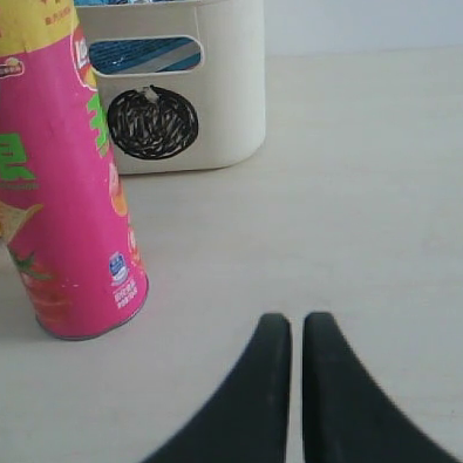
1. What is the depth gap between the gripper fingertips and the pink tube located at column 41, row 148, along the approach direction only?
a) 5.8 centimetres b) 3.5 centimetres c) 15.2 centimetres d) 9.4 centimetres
c
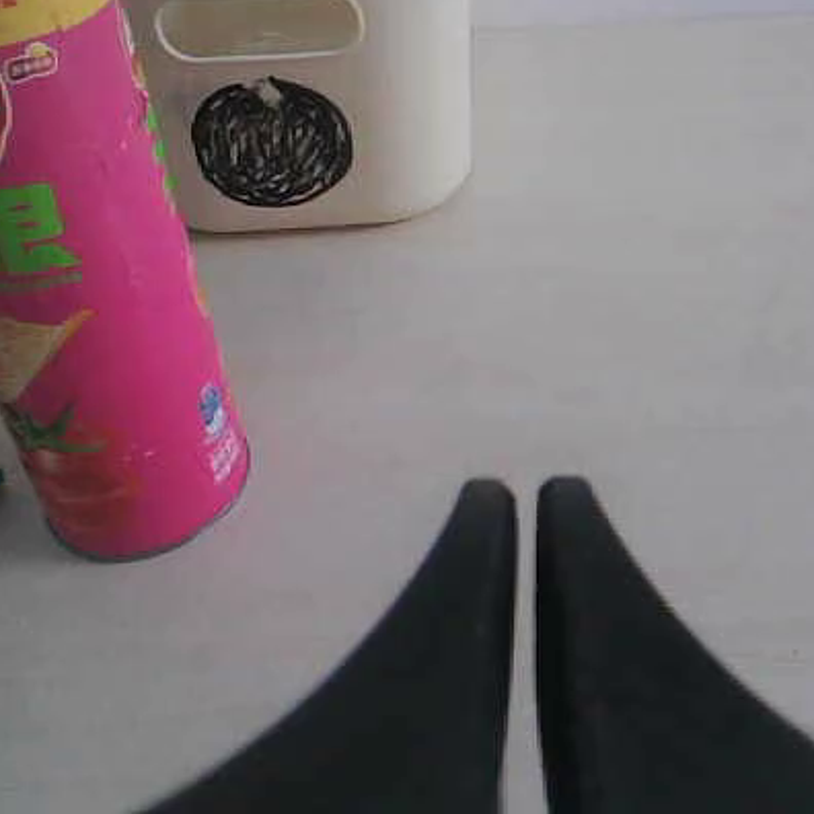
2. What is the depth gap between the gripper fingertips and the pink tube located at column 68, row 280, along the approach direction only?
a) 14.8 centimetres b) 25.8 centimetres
a
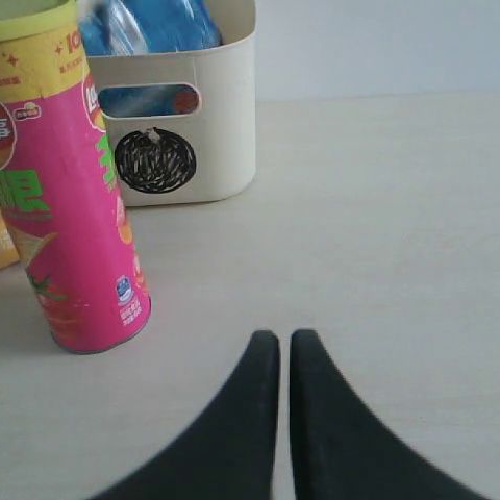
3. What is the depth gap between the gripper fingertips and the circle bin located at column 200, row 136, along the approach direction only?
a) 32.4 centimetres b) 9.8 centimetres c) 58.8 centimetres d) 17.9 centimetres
a
